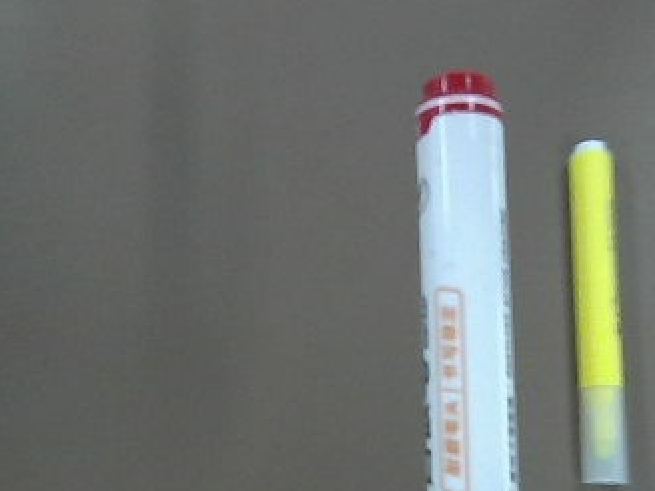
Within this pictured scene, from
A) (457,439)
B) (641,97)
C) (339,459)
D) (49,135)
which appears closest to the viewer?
(457,439)

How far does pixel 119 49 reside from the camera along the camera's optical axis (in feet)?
1.350

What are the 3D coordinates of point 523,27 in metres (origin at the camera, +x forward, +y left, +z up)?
(0.394, -0.083, 0.092)

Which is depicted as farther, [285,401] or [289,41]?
[289,41]

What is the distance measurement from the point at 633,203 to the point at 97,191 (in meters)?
0.217

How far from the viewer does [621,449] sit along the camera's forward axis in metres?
0.331

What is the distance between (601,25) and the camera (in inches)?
15.38

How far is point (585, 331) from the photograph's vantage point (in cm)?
34.3

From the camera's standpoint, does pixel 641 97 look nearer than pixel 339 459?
No

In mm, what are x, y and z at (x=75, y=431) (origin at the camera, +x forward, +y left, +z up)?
(362, 96, -72)

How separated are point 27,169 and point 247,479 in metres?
0.158

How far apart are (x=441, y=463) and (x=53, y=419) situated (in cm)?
25.9

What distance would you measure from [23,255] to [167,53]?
10.3 cm

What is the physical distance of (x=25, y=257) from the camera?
387mm

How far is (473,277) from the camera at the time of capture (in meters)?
0.143

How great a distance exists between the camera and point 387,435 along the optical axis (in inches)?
13.69

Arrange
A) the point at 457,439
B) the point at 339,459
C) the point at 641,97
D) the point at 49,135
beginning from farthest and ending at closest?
the point at 49,135 → the point at 641,97 → the point at 339,459 → the point at 457,439

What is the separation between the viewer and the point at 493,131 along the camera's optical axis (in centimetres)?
14.9

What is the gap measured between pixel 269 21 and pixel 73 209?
11.4 centimetres

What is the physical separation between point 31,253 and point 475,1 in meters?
0.211

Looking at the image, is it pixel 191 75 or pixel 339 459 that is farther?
pixel 191 75

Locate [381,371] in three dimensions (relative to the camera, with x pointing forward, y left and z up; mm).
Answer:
(356, -21, -49)

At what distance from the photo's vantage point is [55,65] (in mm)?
412
